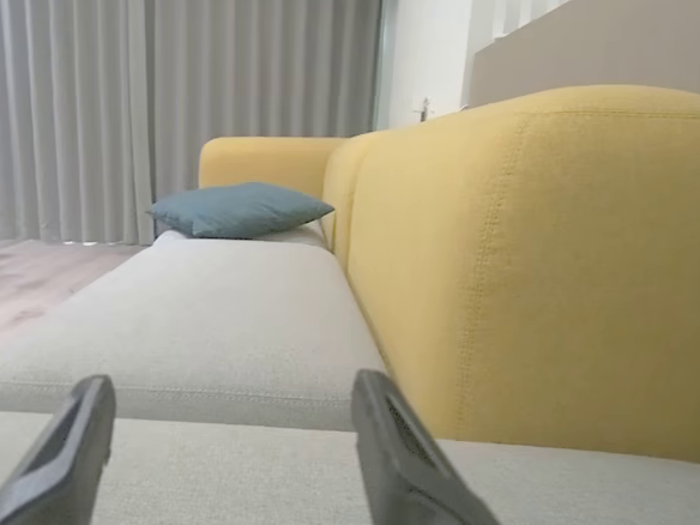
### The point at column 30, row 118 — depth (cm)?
It's 359 cm away.

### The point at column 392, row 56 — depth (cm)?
It's 331 cm away.

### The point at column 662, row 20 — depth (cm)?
It's 94 cm away.

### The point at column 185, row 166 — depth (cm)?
It's 376 cm away.

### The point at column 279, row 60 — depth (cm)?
It's 373 cm away.

